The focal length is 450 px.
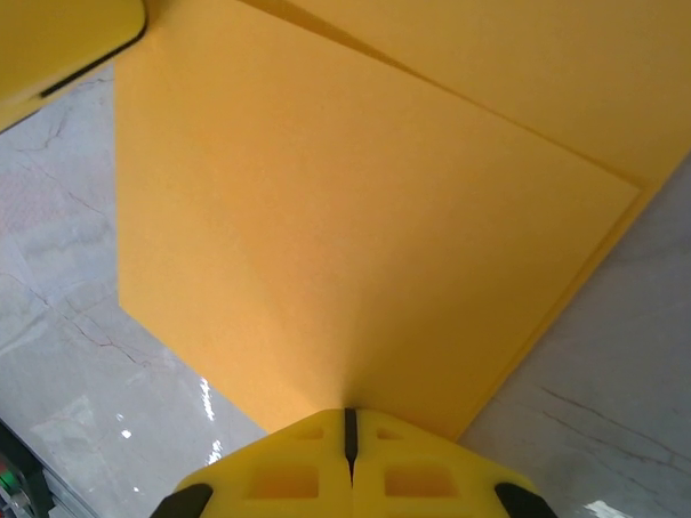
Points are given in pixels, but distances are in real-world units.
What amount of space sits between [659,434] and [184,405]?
0.119 meters

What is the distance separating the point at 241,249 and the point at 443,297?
0.043 m

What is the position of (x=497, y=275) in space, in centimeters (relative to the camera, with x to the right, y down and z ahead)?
(2.1, 0.2, 6.3)

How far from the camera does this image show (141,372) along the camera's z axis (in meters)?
0.142

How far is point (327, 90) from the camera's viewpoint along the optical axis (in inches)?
2.62

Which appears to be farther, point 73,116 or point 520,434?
point 73,116

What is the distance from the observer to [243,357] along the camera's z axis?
0.344 feet

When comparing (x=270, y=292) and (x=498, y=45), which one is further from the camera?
(x=270, y=292)

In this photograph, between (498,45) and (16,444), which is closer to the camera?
(498,45)

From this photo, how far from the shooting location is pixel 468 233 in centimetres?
6.3

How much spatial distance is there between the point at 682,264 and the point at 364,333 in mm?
48

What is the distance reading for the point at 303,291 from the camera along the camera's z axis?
8.5 centimetres

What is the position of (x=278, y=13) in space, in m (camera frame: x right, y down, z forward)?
(-0.010, -0.036, 0.066)

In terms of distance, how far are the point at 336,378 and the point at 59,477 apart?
0.855 feet

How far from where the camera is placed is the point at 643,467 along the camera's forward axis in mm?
63

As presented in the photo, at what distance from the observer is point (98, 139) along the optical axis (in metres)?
0.106

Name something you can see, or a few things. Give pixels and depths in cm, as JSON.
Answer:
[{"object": "sheet", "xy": [363, 219], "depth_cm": 7.2}]

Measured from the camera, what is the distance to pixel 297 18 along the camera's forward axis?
0.214ft
